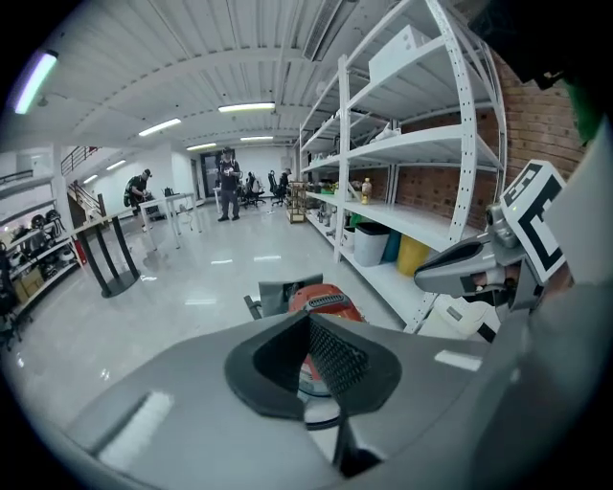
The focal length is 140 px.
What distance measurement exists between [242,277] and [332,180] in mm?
2347

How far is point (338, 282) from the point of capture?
1169mm

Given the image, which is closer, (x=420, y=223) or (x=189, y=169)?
(x=420, y=223)

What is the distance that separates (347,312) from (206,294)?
3.724 ft

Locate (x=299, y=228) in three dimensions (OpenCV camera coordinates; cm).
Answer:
(-10.8, -27.6, 251.9)

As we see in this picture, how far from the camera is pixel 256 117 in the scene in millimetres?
3449

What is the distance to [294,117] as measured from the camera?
3661 mm

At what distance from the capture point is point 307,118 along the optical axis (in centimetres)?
194.8

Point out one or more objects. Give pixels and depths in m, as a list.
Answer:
- red lid (324, 300): 0.396 m

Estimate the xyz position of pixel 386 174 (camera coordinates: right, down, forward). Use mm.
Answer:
(910, -782, 1418)

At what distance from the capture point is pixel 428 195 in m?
0.992

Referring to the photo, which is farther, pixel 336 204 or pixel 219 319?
pixel 336 204

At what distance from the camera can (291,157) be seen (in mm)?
5887

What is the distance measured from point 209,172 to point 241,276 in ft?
22.814

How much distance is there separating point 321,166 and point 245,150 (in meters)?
5.680

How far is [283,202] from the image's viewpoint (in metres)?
5.285

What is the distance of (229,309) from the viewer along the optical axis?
897 millimetres

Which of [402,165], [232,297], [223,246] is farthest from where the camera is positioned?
[223,246]
